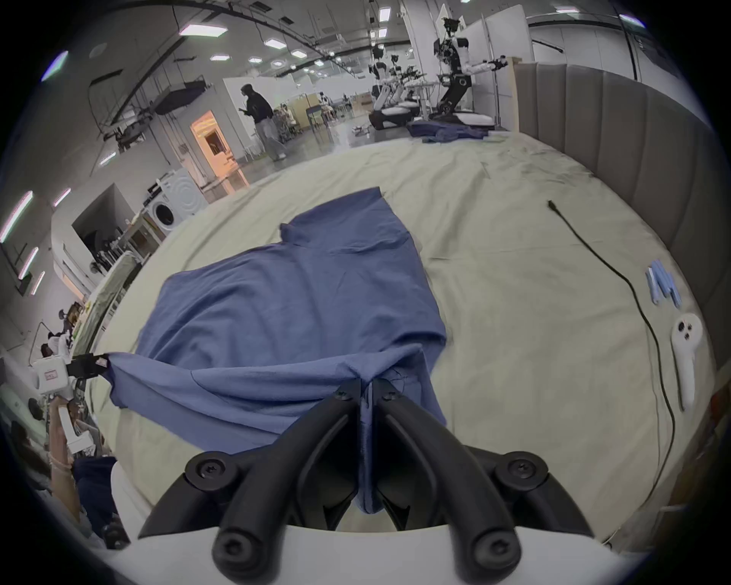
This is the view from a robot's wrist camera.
Operator: Depth of the point at (x=322, y=162) from the viewer, in centimeters?
Robot: 72.6cm.
Operator: Check whether the distance from the camera to the point at (x=246, y=160) exceeds 300cm.
Robot: Yes.
Operator: depth from camera for the point at (x=375, y=141)
In centimeters, please.
Robot: 262.1cm.
Operator: The point at (x=504, y=275) and the point at (x=428, y=165): which of them is farther from the lens?
Robot: The point at (x=428, y=165).
Operator: Taking depth into account, what's the distance between the point at (x=504, y=275) and the point at (x=322, y=162), in centimeters?
Robot: 77.2cm.
